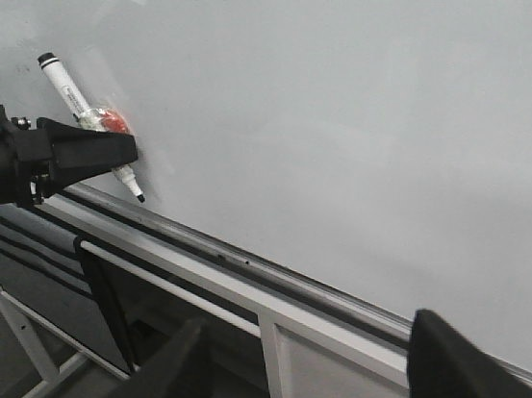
Looking through the wrist camera, the vertical separation between the gripper's forward line and the whiteboard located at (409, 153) is 0.014m up.
The end effector reaches the marker with its fingertips after moving 0.215m to the left, 0.051m up and 0.326m forward.
The whiteboard is positioned to the gripper's right.
Along the tool axis, the whiteboard sits beyond the tool tip by 0.158m.
